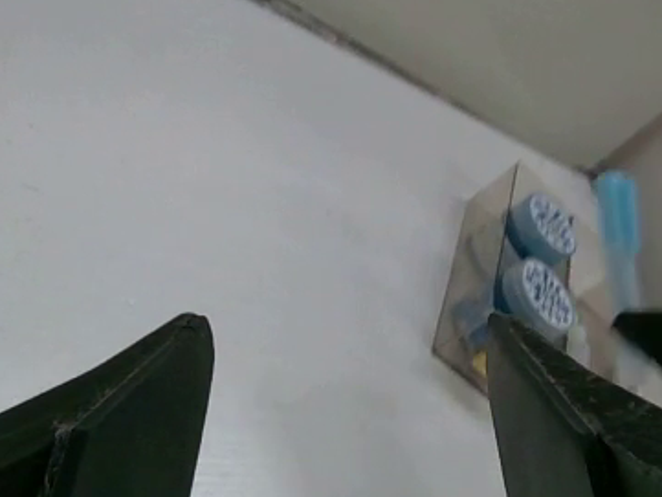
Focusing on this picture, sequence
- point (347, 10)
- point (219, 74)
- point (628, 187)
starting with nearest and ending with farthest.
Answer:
1. point (628, 187)
2. point (219, 74)
3. point (347, 10)

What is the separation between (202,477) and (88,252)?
0.134m

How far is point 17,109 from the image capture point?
415 mm

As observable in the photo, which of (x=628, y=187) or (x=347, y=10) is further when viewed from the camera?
(x=347, y=10)

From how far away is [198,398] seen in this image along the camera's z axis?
0.456ft

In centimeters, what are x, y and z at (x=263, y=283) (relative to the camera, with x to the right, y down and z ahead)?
(-4.3, 2.2, 46.3)

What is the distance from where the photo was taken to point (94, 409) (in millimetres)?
95

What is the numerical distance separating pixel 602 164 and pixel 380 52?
0.426 meters

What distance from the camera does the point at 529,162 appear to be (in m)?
0.872

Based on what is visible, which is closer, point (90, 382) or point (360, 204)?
point (90, 382)

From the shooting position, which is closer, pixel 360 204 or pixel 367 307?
pixel 367 307

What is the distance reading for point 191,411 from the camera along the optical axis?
13.2cm

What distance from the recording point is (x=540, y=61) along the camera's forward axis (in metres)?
0.820

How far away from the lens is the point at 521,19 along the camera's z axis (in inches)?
30.12

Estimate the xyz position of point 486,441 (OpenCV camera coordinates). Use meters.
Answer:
(0.115, 0.141, 0.520)

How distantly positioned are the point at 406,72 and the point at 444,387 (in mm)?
405

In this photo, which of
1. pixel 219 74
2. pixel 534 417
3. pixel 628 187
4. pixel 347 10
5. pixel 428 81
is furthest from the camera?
pixel 428 81

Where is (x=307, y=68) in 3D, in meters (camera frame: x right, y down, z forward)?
(-0.021, -0.161, 0.645)

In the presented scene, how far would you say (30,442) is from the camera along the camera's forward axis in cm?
8.3

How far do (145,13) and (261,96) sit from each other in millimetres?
104

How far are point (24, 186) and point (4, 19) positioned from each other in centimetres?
12.5

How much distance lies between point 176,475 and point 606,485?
76 millimetres

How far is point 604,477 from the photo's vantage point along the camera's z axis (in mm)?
71
